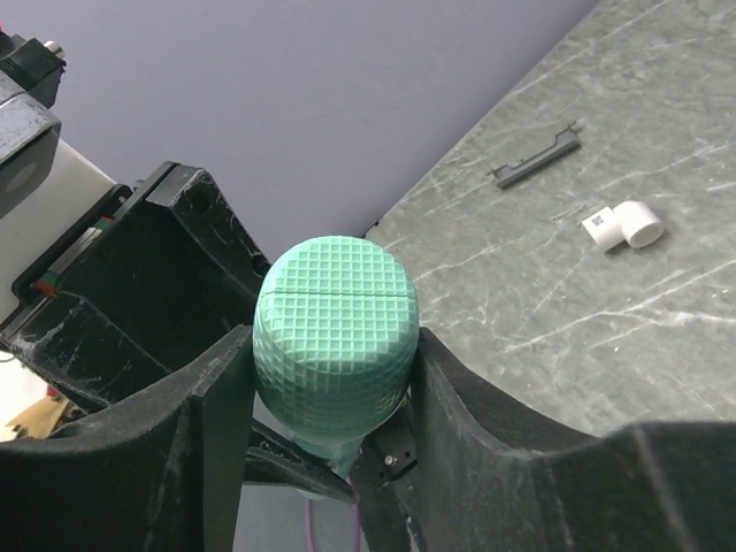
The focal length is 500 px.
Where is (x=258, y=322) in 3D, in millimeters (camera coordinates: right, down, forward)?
(-27, 11, 120)

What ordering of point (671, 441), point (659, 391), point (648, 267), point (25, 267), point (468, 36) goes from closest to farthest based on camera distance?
point (671, 441), point (25, 267), point (659, 391), point (648, 267), point (468, 36)

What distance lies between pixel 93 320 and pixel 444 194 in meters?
0.606

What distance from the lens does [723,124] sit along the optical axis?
49.2cm

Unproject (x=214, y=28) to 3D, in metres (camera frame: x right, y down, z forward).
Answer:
(-0.176, -0.284, 0.561)

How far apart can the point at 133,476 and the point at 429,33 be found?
2.268 ft

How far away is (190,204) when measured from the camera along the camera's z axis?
0.165 meters

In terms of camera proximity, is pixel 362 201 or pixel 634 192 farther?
pixel 362 201

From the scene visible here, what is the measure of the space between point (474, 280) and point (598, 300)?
15.0 centimetres

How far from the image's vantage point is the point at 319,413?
4.79 inches

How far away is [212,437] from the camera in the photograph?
9.5 centimetres

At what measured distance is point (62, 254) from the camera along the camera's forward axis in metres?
0.151

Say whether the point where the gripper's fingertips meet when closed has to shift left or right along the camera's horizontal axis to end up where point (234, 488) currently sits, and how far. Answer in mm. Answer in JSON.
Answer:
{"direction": "left", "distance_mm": 20}

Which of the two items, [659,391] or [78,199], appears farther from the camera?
[659,391]

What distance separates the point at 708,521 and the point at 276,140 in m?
0.685

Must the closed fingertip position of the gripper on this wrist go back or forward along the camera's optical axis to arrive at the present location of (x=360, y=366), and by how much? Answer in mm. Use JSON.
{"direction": "back", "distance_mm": 36}

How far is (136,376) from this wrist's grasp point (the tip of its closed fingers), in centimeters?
6.5

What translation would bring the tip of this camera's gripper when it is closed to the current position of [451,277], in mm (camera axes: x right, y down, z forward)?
(115, -16, 486)

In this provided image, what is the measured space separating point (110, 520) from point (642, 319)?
496 millimetres

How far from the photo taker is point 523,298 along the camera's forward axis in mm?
555

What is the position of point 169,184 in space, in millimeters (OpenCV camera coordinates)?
(-67, -31, 166)

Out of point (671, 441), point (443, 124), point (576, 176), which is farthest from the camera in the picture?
point (443, 124)

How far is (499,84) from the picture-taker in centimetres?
72.1

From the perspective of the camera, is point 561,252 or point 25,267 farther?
point 561,252

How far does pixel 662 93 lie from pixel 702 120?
2.42 inches

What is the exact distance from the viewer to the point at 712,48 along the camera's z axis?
1.751 ft

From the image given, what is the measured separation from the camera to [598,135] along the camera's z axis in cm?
58.0
